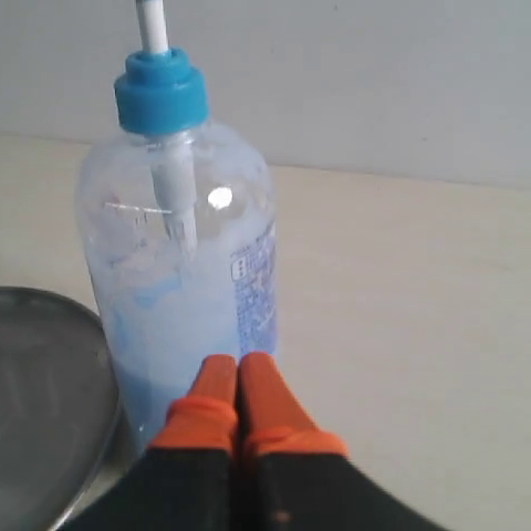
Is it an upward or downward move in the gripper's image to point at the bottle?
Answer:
Up.
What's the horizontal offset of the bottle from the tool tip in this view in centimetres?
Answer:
Left: 2.1 centimeters.
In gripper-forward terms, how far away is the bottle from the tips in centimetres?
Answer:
Around 9.6 centimeters.
